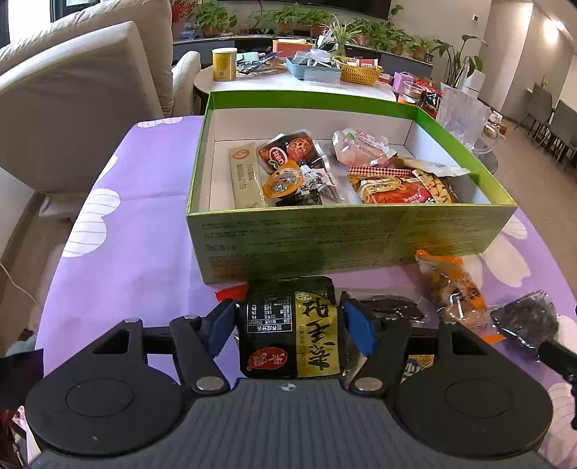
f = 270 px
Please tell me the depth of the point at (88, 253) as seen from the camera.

About 0.187 m from the camera.

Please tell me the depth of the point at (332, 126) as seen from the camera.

About 0.317 m from the camera.

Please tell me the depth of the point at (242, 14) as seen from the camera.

About 1.684 m from the camera.

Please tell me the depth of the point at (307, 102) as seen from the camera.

About 0.292 m from the camera.

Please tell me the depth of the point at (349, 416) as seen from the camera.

About 0.049 m from the camera.

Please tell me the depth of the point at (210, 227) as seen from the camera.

About 0.143 m from the camera.

